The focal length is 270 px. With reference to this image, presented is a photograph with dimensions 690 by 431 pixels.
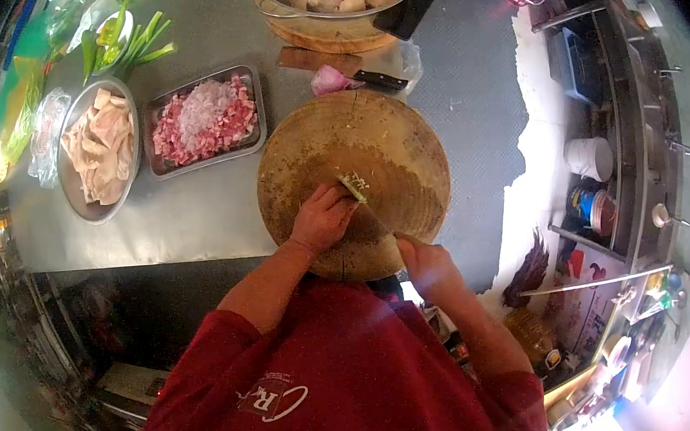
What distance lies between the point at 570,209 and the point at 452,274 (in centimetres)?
166.2

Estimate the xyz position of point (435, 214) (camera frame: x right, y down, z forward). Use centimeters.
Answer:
(17.8, -0.4, 50.5)

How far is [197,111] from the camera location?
43.8 cm

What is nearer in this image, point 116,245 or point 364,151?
point 364,151

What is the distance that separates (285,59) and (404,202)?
1.333 feet

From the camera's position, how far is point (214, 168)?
1.823 feet

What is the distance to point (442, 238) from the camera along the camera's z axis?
138.8 cm

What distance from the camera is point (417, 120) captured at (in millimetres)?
463

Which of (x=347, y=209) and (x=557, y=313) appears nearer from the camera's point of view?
(x=347, y=209)

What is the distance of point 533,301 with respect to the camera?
4.865 ft

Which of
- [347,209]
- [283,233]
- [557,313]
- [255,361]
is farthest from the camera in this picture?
[557,313]

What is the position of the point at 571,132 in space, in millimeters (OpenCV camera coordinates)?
(1422, -570, 1172)

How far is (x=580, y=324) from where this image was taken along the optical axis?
3.747 feet

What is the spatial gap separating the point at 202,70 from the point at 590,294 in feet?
7.24

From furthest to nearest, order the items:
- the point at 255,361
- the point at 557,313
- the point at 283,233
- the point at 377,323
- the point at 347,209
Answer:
the point at 557,313 → the point at 283,233 → the point at 347,209 → the point at 377,323 → the point at 255,361

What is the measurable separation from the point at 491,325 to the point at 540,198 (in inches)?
58.65

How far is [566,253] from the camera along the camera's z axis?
1363 millimetres

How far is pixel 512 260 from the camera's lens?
1467mm

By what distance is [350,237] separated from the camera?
507 mm

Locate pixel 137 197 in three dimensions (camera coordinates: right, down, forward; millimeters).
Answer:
(-533, -61, 537)

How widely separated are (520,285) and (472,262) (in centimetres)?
49.2

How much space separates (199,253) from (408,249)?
0.49 m
